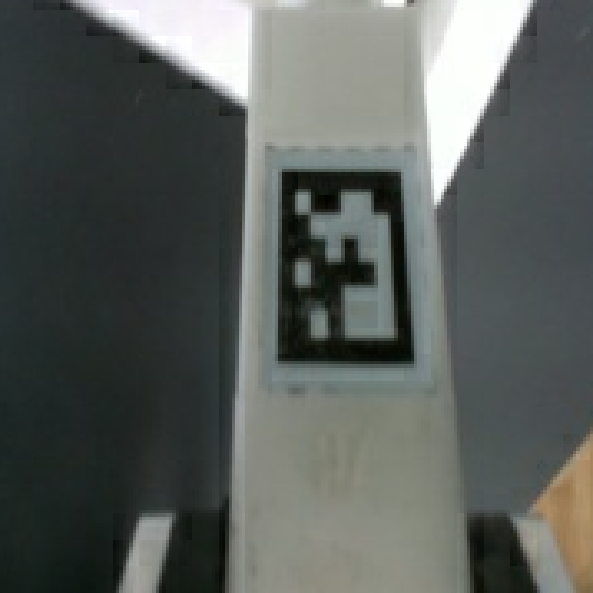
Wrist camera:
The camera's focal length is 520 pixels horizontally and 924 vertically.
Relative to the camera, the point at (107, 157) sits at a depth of 8.5 in.
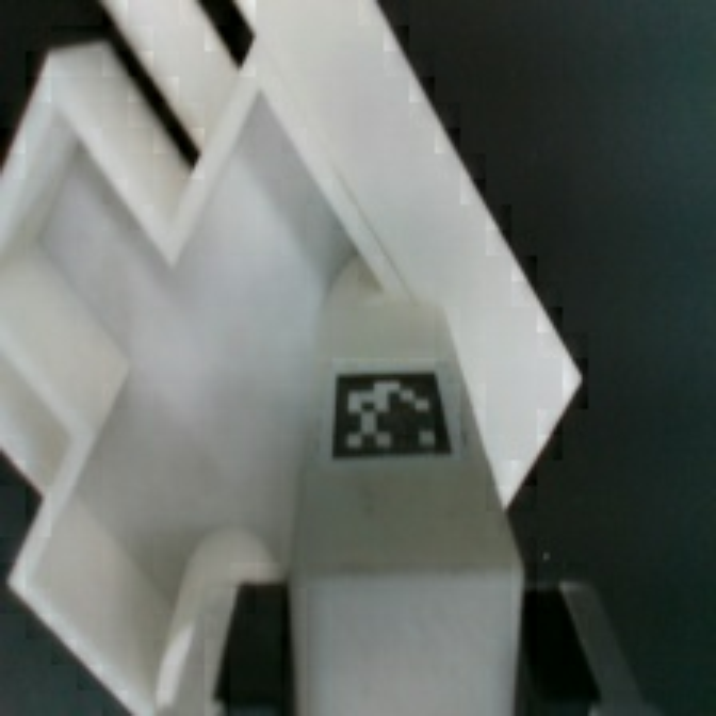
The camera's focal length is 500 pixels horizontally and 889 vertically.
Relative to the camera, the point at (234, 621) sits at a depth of 3.0 in.
